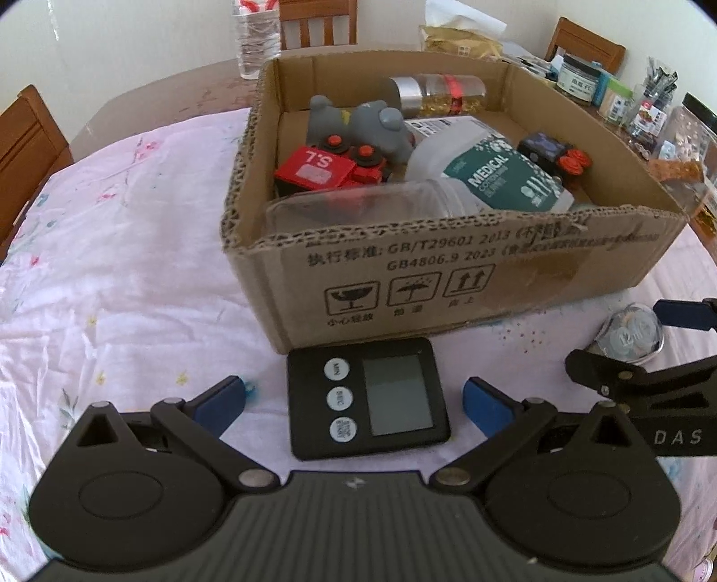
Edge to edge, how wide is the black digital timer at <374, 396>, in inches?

Close to 3 inches.

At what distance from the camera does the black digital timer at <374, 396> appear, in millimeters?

That's 139 millimeters.

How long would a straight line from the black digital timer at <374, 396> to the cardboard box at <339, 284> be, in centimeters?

They're about 6 centimeters apart.

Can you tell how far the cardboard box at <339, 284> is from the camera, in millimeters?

I'd estimate 114 millimeters.

